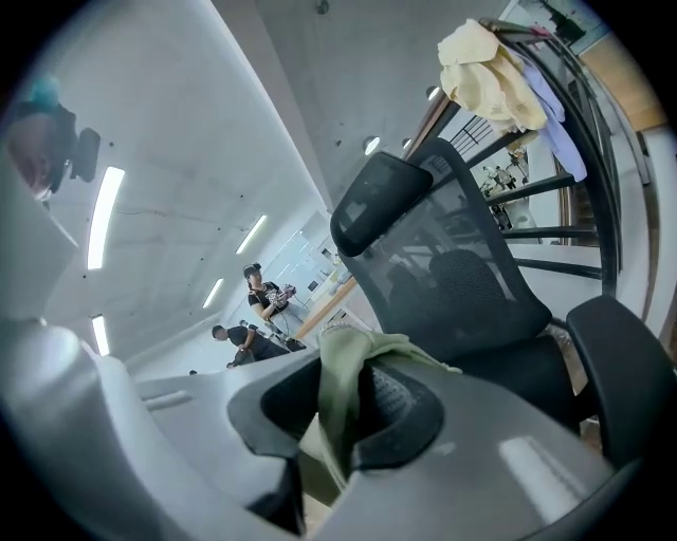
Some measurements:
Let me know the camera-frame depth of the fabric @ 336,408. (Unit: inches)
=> I'd say 3.0 inches.
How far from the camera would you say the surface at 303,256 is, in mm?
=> The camera is 4796 millimeters from the surface at 303,256.
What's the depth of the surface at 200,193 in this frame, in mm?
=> Around 2404 millimeters.
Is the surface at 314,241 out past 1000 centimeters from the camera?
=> no
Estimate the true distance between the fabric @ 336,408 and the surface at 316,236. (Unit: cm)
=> About 503.4 centimeters.
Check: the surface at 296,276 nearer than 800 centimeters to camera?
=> yes
